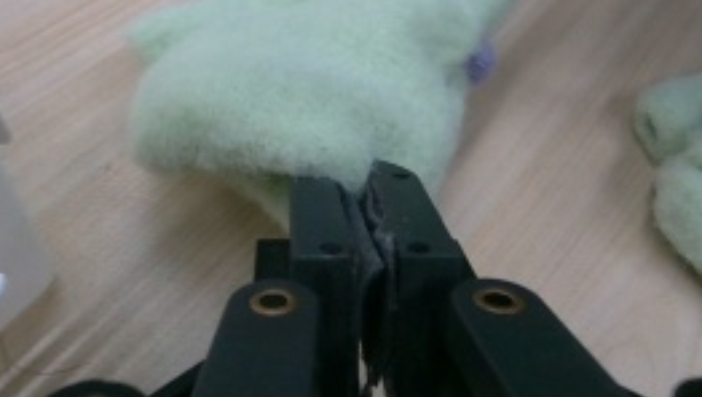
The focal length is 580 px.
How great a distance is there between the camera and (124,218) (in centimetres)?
13.8

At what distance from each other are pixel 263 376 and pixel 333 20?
0.091 m

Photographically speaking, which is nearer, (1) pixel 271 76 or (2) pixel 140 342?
(1) pixel 271 76

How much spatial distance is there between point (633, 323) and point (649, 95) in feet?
0.218

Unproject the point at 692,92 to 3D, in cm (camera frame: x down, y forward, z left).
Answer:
(-3.0, 17.2, -9.7)

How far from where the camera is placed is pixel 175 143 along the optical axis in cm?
11.9

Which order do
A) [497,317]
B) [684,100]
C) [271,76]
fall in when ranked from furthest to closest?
[684,100] > [271,76] > [497,317]

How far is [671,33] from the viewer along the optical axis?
0.204 meters

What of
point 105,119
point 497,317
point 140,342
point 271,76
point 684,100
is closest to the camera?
point 497,317

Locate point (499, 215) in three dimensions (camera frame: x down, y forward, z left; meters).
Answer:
(0.004, 0.157, -0.039)

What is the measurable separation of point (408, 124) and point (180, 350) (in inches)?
2.73

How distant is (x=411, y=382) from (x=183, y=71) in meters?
0.071

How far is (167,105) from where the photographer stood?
11.5 cm

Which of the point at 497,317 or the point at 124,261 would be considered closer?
the point at 497,317

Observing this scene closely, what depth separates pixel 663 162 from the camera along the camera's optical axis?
0.565 ft

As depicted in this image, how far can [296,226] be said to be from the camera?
82mm

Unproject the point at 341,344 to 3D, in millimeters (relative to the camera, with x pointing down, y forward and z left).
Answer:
(19, 77, 1)

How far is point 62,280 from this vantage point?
5.06 inches

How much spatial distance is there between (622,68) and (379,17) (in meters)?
0.102

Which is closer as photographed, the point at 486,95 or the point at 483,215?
the point at 483,215

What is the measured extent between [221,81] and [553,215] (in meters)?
0.097

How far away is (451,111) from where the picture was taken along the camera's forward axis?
0.123 meters

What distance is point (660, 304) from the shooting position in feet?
0.503
